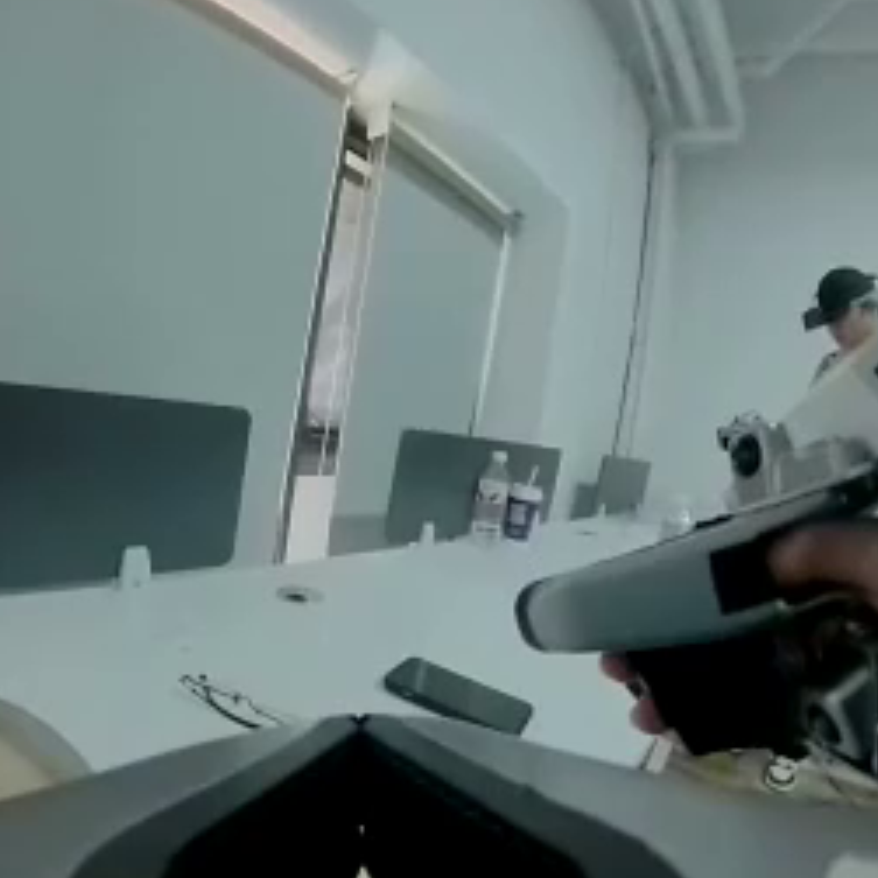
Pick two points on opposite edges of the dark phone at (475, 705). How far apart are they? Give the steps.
Physical size ≈ 14.2 cm
Opposite edges: (392, 670), (521, 725)
Apparent size = √((521 − 392)² + (725 − 670)²) = 140 px
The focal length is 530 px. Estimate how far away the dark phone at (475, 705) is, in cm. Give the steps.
Depth = focal length × physical size ÷ apparent size = 530 × 14.2 ÷ 140 = 53.8 cm
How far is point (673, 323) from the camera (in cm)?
255.0
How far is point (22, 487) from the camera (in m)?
0.54
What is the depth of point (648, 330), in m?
2.45
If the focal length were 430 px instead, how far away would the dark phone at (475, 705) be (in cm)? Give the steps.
Depth = focal length × physical size ÷ apparent size = 430 × 14.2 ÷ 140 = 43.6 cm
